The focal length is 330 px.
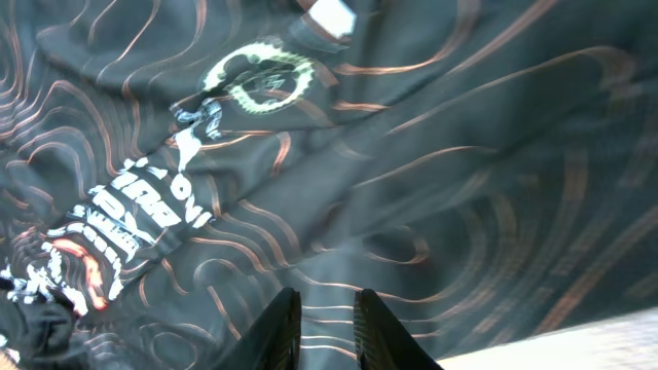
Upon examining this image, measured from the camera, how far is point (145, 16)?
0.484 feet

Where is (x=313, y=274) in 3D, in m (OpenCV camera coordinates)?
(-0.006, 0.045, 0.163)

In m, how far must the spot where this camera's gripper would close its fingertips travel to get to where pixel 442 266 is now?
0.062

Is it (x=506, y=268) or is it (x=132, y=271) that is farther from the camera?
(x=132, y=271)

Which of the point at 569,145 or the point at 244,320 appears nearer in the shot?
the point at 569,145

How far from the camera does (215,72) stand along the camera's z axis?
5.49 inches

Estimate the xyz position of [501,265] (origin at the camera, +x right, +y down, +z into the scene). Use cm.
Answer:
(6.6, 3.1, 12.5)

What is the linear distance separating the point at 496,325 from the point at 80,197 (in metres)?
0.259

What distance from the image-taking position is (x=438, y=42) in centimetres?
10.4

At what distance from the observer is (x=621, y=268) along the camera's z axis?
108 millimetres

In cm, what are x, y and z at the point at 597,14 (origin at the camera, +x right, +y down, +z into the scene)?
(7.1, -4.4, 8.6)

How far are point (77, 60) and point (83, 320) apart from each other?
0.245 meters

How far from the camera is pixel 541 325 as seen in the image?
12.7cm

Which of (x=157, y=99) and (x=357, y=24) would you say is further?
(x=157, y=99)

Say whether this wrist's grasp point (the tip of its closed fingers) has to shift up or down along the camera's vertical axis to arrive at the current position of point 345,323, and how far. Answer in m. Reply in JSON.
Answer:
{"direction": "down", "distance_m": 0.035}

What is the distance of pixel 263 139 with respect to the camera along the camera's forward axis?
0.481 ft

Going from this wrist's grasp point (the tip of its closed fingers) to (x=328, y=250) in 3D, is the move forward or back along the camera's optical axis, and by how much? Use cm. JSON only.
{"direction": "forward", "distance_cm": 6.0}

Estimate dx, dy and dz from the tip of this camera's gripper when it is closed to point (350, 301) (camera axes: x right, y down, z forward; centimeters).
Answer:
(1.2, 2.2, 6.5)

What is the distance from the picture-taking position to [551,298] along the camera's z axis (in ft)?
0.398

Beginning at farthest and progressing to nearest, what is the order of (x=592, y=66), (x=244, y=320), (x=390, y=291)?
(x=244, y=320)
(x=390, y=291)
(x=592, y=66)

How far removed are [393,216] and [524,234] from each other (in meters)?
0.047

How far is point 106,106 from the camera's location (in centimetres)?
18.1

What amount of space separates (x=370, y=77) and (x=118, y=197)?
0.178 m

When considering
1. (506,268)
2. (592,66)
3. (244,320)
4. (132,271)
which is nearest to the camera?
(592,66)

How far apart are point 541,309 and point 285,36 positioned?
14.0 centimetres

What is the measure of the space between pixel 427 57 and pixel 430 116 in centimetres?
2.0

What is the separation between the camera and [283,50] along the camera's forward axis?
12.4 centimetres
